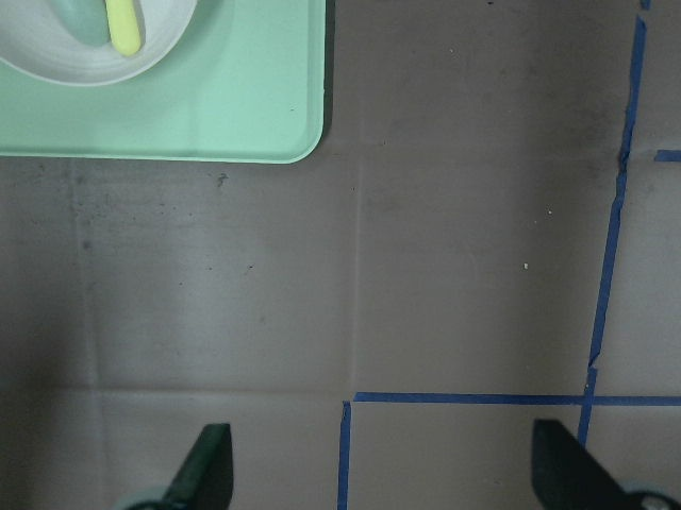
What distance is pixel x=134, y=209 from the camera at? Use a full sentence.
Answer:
From the viewpoint of this photo, pixel x=134, y=209 is 17.3 in away.
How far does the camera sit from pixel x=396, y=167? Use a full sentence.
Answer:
From the lens, pixel x=396, y=167 is about 17.1 in away.
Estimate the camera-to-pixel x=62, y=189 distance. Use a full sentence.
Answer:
Along the camera's viewing axis, pixel x=62, y=189 is 17.1 in out.
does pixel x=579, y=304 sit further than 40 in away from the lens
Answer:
No
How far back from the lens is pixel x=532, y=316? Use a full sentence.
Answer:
From where the picture was taken, pixel x=532, y=316 is about 18.4 in away.
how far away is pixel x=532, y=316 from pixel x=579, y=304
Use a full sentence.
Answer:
The Euclidean distance from pixel x=579, y=304 to pixel x=532, y=316 measures 1.8 in.
